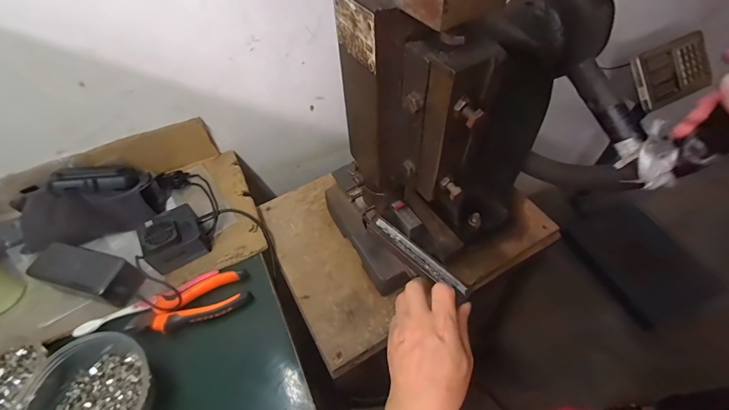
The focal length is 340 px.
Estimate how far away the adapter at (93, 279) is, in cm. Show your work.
Edges: (38, 254), (138, 289)
Real size ≈ 14.6 cm
Apparent size = sqrt((138 - 38)^2 + (289 - 254)^2) = 106 px
Depth = focal length * real size / apparent size = 340 * 14.6 / 106 = 46.8 cm
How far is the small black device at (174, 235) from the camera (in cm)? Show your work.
Edges: (143, 258), (203, 228)
Real size ≈ 9.9 cm
Apparent size = sqrt((203 - 143)^2 + (258 - 228)^2) = 67 px
Depth = focal length * real size / apparent size = 340 * 9.9 / 67 = 50.2 cm
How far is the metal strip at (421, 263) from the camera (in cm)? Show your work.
Edges: (371, 219), (467, 297)
Real size ≈ 14.8 cm
Apparent size = sqrt((467 - 371)^2 + (297 - 219)^2) = 124 px
Depth = focal length * real size / apparent size = 340 * 14.8 / 124 = 40.6 cm
